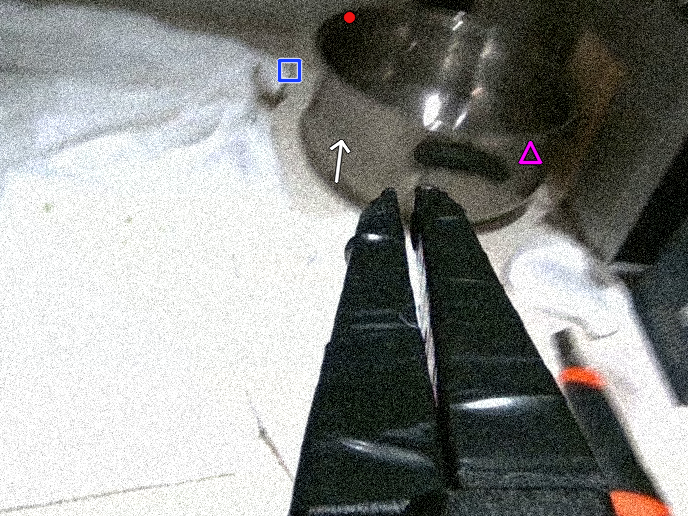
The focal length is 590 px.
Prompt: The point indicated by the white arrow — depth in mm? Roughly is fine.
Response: 506 mm

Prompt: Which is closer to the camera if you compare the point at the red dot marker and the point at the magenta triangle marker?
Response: the point at the magenta triangle marker

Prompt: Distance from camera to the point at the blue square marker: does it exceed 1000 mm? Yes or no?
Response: no

